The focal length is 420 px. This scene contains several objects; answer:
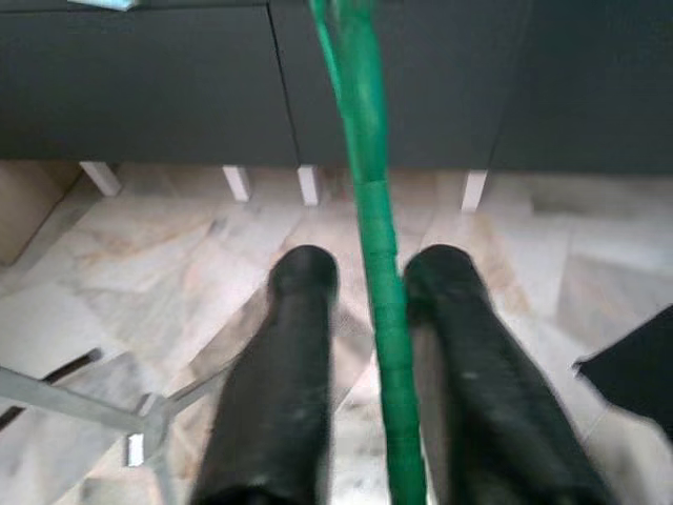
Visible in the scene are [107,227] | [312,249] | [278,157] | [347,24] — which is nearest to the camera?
[347,24]

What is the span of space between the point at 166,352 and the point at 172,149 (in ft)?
1.364

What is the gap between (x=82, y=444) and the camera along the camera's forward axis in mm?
761

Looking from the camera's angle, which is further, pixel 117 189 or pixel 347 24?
pixel 117 189

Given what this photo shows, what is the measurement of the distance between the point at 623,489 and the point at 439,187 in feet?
2.236

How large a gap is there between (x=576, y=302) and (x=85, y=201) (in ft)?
3.979

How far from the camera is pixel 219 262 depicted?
3.182 feet

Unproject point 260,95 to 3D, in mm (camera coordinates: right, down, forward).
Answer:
(-132, -274, 725)

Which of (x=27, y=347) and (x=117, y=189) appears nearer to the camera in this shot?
(x=27, y=347)

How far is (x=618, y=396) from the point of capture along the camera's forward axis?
22.58 inches

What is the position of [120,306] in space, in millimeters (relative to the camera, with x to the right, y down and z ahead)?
(-479, 117, 926)

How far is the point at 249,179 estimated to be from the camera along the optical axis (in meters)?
1.110

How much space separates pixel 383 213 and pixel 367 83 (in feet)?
0.072

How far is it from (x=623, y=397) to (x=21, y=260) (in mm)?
1262

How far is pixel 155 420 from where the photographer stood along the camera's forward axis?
0.463m

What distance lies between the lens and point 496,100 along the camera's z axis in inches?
26.22

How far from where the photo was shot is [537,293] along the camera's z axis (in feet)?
2.805

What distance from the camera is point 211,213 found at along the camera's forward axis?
1.057 m

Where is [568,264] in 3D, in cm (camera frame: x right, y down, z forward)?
(48.9, 2.3, 88.3)

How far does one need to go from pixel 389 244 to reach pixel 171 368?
0.865 metres

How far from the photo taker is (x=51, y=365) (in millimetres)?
854

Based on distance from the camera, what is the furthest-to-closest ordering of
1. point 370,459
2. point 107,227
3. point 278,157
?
point 107,227 > point 278,157 > point 370,459
